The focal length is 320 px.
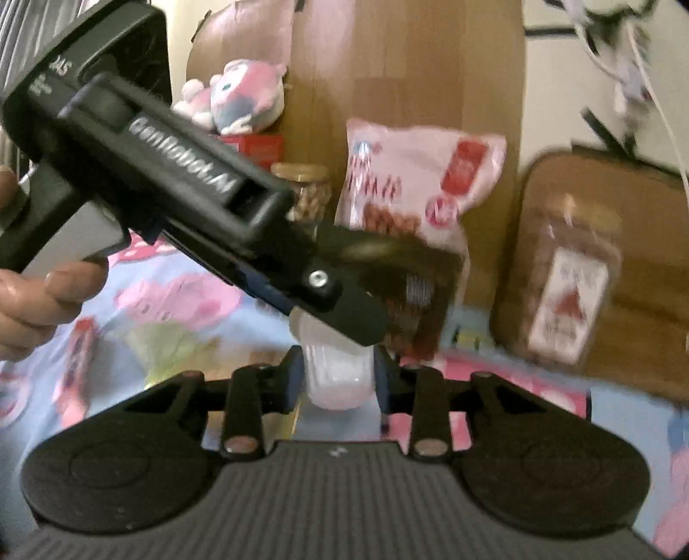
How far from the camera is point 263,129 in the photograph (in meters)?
0.559

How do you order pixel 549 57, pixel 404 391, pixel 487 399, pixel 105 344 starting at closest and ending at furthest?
pixel 487 399
pixel 404 391
pixel 105 344
pixel 549 57

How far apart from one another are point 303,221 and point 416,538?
42.9cm

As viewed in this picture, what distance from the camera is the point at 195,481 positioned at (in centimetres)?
4.5

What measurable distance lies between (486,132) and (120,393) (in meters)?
0.506

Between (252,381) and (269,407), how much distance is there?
12mm

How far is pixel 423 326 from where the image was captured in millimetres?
264

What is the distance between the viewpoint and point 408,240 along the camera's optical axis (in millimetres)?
387

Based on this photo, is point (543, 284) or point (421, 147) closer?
point (543, 284)

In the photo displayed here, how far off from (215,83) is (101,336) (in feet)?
1.538

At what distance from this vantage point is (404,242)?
384 mm

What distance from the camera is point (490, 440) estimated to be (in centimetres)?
5.3

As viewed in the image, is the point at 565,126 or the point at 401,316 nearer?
the point at 401,316

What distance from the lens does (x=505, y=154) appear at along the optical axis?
36.4cm

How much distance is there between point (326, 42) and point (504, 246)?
17.45 inches

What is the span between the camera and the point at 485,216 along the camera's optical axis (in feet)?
1.326

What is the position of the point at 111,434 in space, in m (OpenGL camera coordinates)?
(-0.048, -0.033, -0.050)

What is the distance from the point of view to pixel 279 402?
9.0 centimetres

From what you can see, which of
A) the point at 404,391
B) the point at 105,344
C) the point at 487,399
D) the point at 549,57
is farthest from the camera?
the point at 549,57

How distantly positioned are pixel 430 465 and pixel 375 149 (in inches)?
16.80

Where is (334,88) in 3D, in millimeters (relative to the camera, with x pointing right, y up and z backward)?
(-3, 316, -469)

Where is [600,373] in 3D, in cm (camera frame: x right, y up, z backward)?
(27.9, -10.0, -24.3)

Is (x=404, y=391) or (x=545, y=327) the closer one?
(x=404, y=391)
